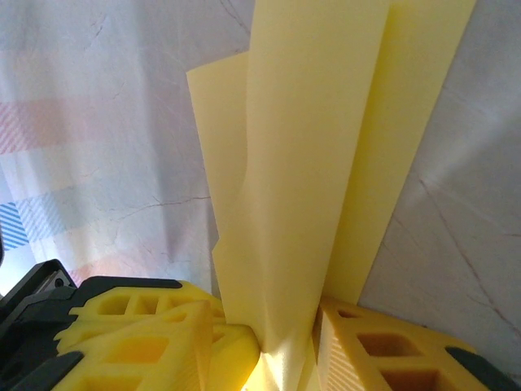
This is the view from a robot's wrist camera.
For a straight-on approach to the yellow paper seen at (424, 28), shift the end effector 1.1 inches right and 2.9 inches up.
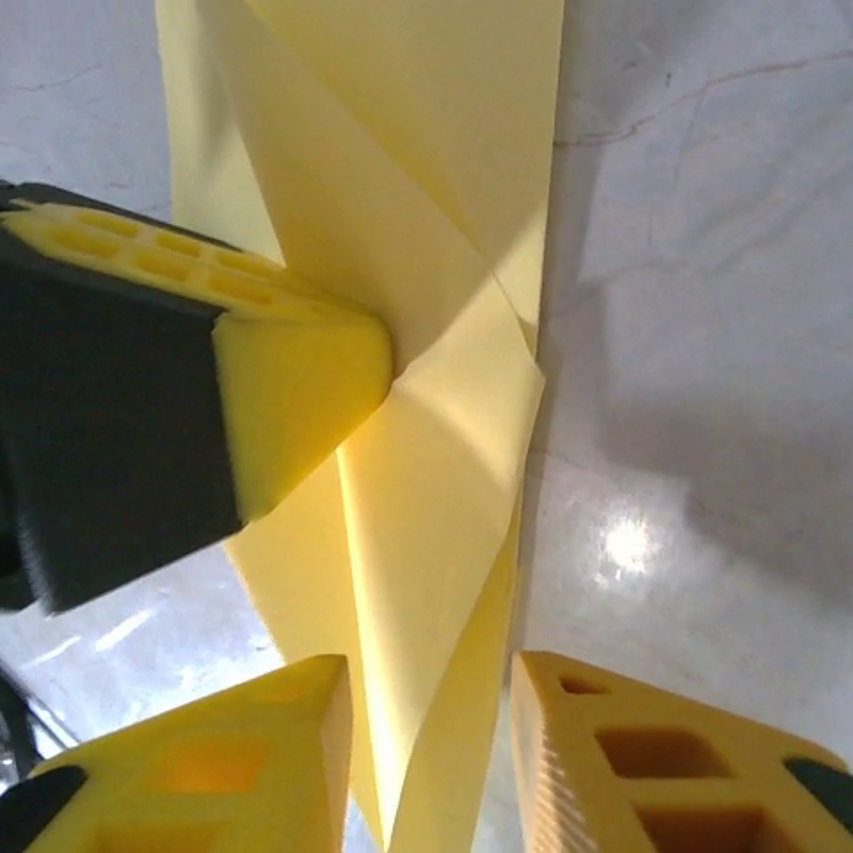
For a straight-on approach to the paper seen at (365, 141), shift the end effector 0.4 inches left and 2.5 inches up.
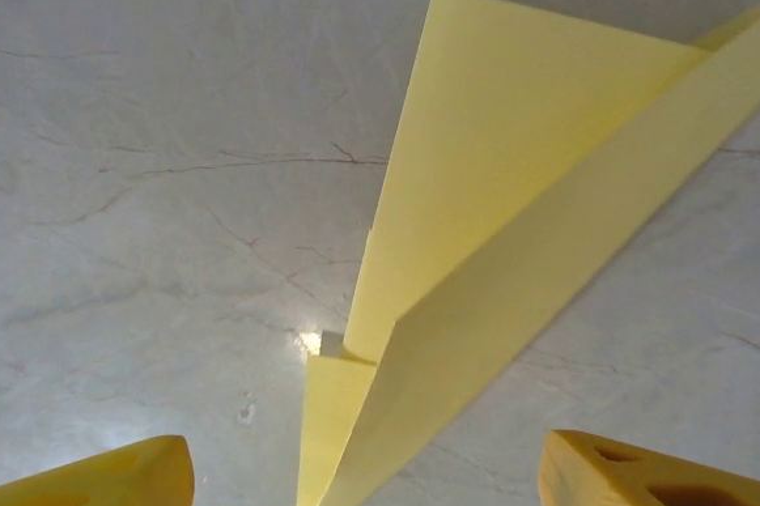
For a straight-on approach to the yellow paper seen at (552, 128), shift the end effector 1.8 inches right and 1.9 inches up.
